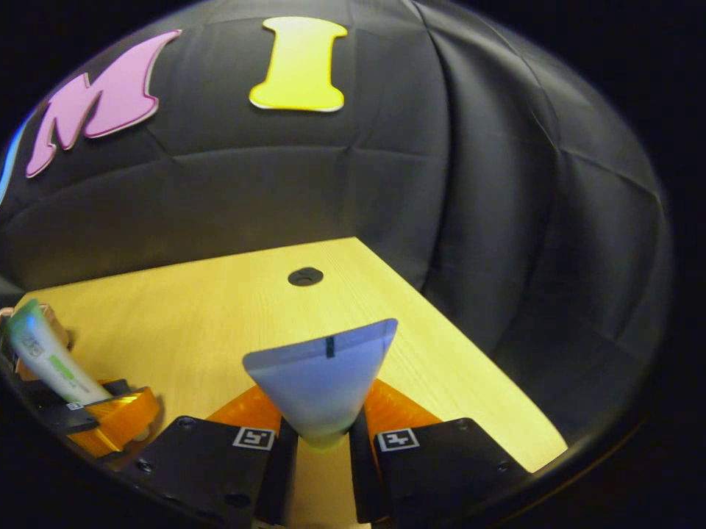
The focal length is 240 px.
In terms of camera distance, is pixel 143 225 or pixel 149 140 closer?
pixel 149 140

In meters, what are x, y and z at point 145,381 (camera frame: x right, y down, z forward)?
(-0.206, 0.137, 0.138)

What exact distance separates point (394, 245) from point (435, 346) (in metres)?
0.39

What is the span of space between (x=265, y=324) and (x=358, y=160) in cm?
37.2

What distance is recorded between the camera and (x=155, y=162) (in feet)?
0.79

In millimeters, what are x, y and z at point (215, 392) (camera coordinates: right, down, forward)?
(-119, 131, 154)

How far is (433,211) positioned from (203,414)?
0.64 m

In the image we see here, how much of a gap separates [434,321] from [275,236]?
337 mm

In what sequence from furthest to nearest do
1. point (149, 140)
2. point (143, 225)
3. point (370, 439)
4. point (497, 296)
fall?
point (497, 296) → point (143, 225) → point (149, 140) → point (370, 439)

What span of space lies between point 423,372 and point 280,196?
380 millimetres

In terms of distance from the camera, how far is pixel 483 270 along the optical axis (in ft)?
1.72

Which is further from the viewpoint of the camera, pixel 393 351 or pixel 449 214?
pixel 449 214

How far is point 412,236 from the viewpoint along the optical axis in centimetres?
59.8

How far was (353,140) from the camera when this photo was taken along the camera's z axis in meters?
0.39

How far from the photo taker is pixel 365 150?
41.6 cm

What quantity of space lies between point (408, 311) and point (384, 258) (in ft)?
1.06

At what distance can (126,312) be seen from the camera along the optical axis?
228 millimetres

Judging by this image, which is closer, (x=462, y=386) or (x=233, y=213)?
(x=462, y=386)

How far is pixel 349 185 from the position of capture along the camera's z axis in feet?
1.46

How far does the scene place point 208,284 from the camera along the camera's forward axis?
0.32 m

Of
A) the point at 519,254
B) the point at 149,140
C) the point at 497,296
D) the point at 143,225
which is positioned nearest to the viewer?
the point at 149,140

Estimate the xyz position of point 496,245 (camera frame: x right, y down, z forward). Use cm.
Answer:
(34.6, -5.5, 48.9)

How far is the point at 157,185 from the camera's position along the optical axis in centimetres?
26.7
